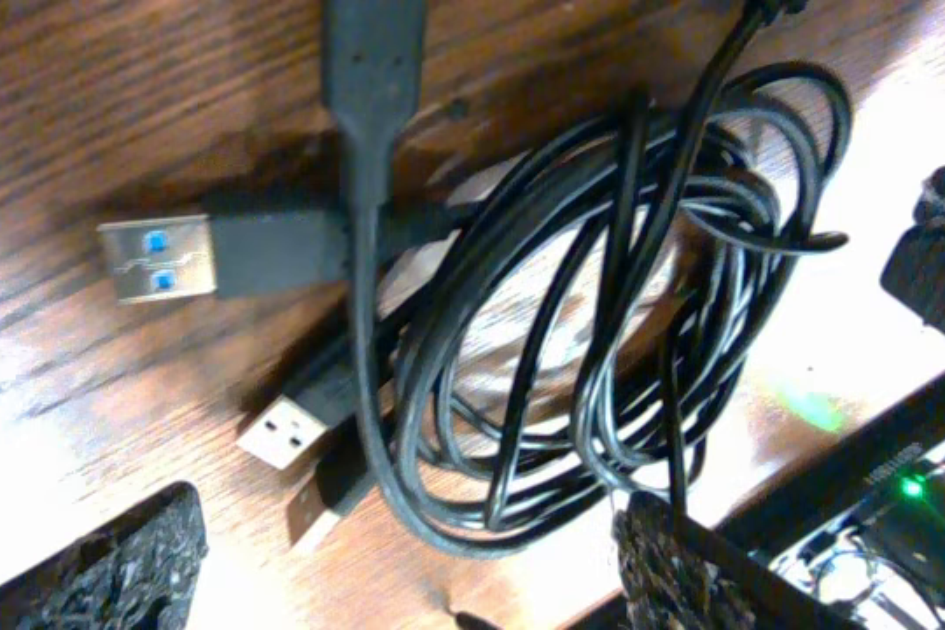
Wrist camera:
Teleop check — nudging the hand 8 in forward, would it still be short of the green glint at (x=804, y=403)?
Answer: nope
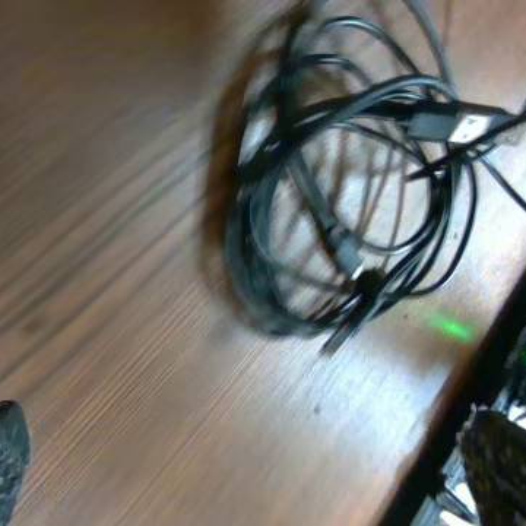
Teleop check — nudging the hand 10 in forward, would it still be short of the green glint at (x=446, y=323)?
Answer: nope
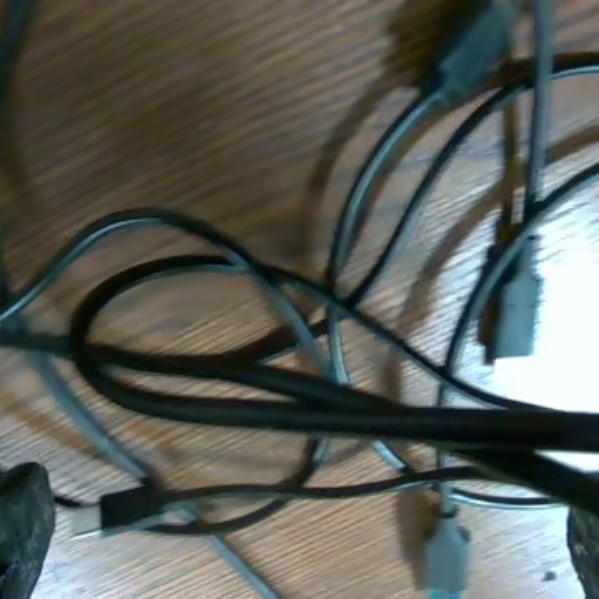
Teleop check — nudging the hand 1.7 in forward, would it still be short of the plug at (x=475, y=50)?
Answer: yep
